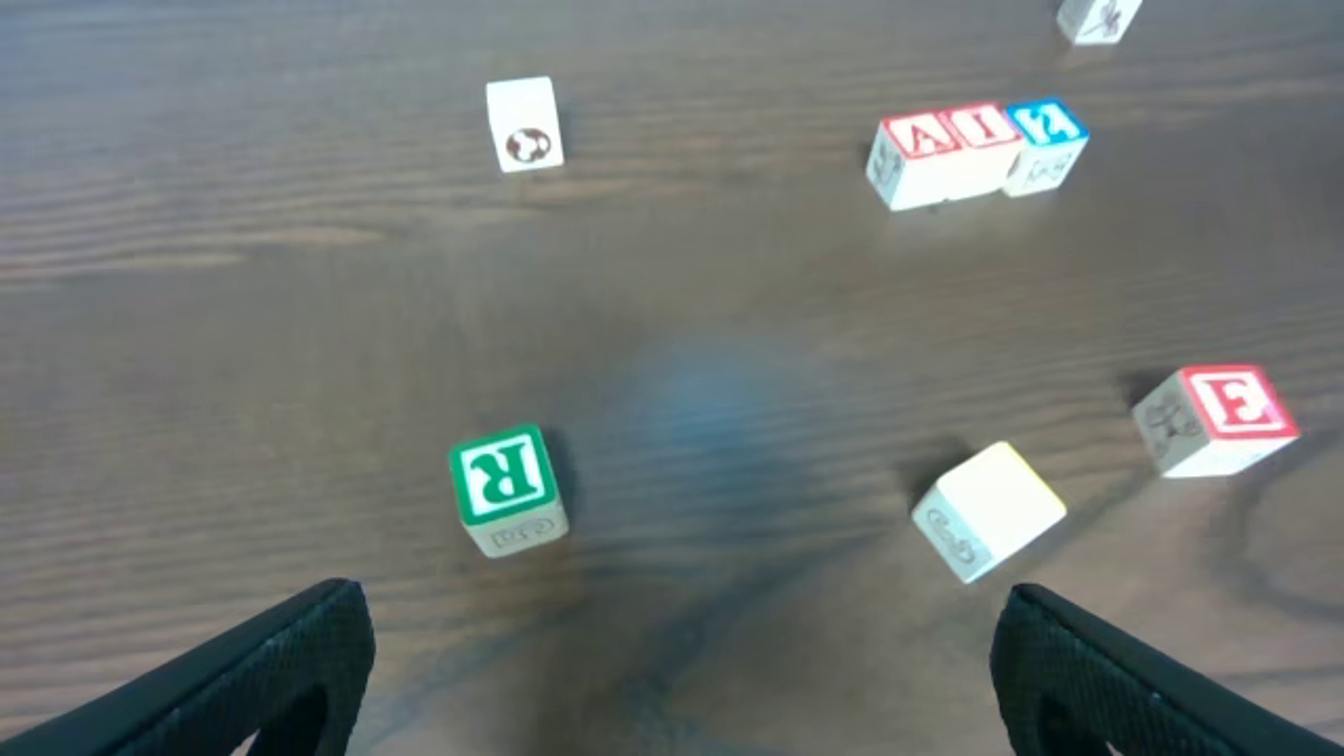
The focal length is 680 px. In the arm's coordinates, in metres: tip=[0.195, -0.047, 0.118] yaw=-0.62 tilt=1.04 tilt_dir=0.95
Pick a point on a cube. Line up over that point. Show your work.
Cube: at (511, 507)
Going straight down, the gripper lands at: (665, 731)
Error right in the picture ≈ -0.049 m
Error up in the picture ≈ 0.058 m
Picture right, in the arm's axes = (cos(yaw), sin(yaw)) = (cos(-0.62), sin(-0.62)) = (0.814, -0.581)
Picture up, in the arm's axes = (-sin(yaw), cos(yaw)) = (0.581, 0.814)
Move = error right * picture right + error up * picture up = -0.049 * (0.814, -0.581) + 0.058 * (0.581, 0.814) = (-0.006, 0.076) m
New position = tip + move = (0.195, -0.047) + (-0.006, 0.076) = (0.189, 0.029) m
Length of the move = sqrt((-0.006)^2 + 0.076^2) = 0.076 m
Lined up to begin with (within 0.02 m)? 0.076 >= 0.02, so no
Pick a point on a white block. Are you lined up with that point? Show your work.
White block: at (519, 101)
Going straight down, the gripper lands at: (665, 731)
Error right in the picture ≈ -0.075 m
Error up in the picture ≈ 0.258 m
Picture right, in the arm's axes = (cos(yaw), sin(yaw)) = (cos(-0.62), sin(-0.62)) = (0.814, -0.581)
Picture up, in the arm's axes = (-sin(yaw), cos(yaw)) = (0.581, 0.814)
Move = error right * picture right + error up * picture up = -0.075 * (0.814, -0.581) + 0.258 * (0.581, 0.814) = (0.089, 0.254) m
New position = tip + move = (0.195, -0.047) + (0.089, 0.254) = (0.284, 0.207) m
Length of the move = sqrt(0.089^2 + 0.254^2) = 0.269 m
Lined up (within 0.02 m)? 0.269 >= 0.02, so no
